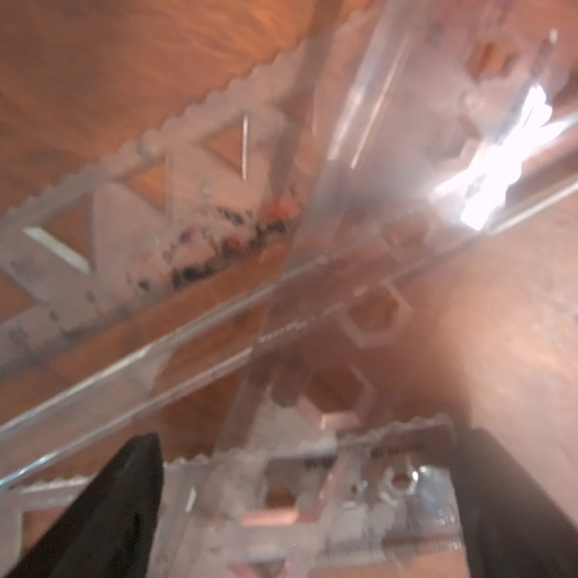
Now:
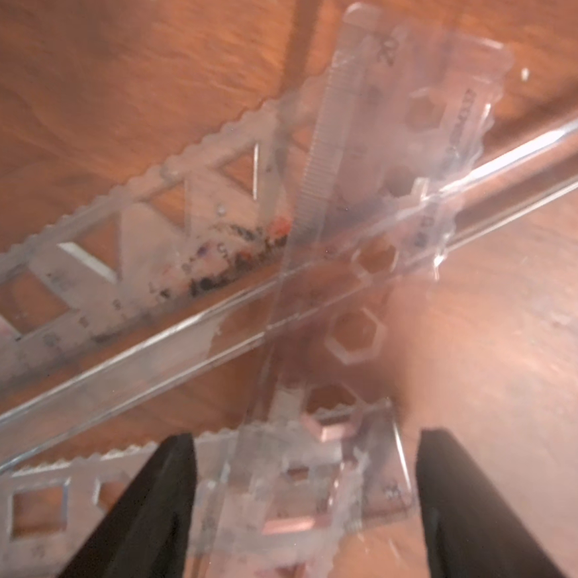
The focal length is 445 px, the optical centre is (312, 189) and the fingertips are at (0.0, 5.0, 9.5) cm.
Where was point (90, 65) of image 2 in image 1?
[54, 25]
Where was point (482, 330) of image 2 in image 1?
[497, 325]
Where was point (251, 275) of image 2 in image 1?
[241, 263]
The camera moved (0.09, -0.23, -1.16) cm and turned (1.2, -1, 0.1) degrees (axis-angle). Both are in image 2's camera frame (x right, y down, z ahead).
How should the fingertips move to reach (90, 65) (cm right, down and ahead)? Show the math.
Same point in image 1: (54, 25)
Lens distortion: small
Without the rotation = (54, 25) rotated by (-1.2, 1, -0.1) degrees = (66, 37)
Disparity in y = 37 - 65 = -28 px
Pixels from centre = 37 - 189 = -152 px
Depth = (focal length * move down - pixels from centre * move ahead) / disparity = (445 * (-0.23) - (-152) * (-1.16)) / (-28) = (-102.35 - 176.32) / (-28) = -278.67 / (-28) = 10.0 cm
Right of the camera ≈ -5.0 cm
Down from the camera ≈ -2.6 cm
From the fingertips = (right, down, depth) - fingertips = (-5.0, -2.6, 10.0) - (0.0, 5.0, 9.5) = (-5.0, -7.6, 0.5) cm
Between the fingers? no
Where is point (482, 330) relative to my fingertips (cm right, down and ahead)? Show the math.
Same point in image 1: (497, 325)
Lens distortion: small
Without the rotation = (497, 325) rotated by (-1.2, 1, -0.1) degrees = (508, 336)
Disparity in x = 508 - 482 = 26 px
Pixels from centre = 508 - 312 = 196 px
Depth = (focal length * move right - pixels from centre * move ahead) / disparity = (445 * 0.09 - 196 * (-1.16)) / 26 = (40.05 - (-227.36)) / 26 = 267.41 / 26 = 10.3 cm
Right of the camera ≈ 3.9 cm
Down from the camera ≈ 3.1 cm
From the fingertips = (right, down, depth) - fingertips = (3.9, 3.1, 10.3) - (0.0, 5.0, 9.5) = (3.9, -1.9, 0.8) cm
Between the fingers? no
